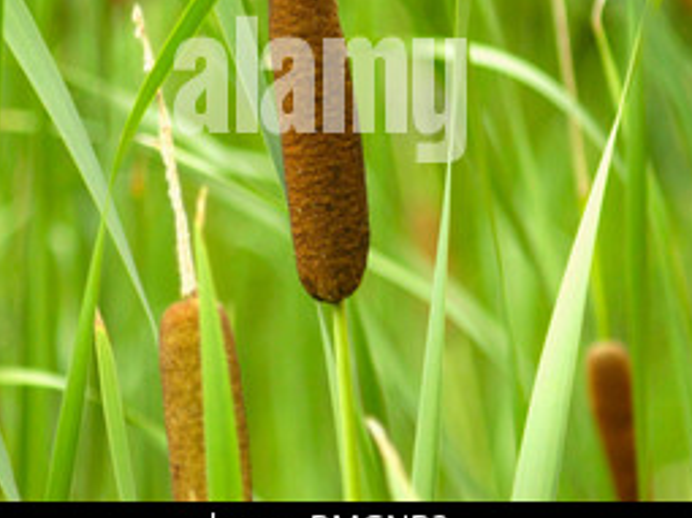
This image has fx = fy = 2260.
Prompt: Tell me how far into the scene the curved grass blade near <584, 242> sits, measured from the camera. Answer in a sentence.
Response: I'd say 90.1 cm.

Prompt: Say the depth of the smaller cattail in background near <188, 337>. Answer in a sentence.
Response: That's 91.3 cm.

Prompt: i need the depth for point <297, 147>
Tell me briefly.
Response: 87.4 cm.

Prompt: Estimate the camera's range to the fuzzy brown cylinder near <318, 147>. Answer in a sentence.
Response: That's 87.1 cm.

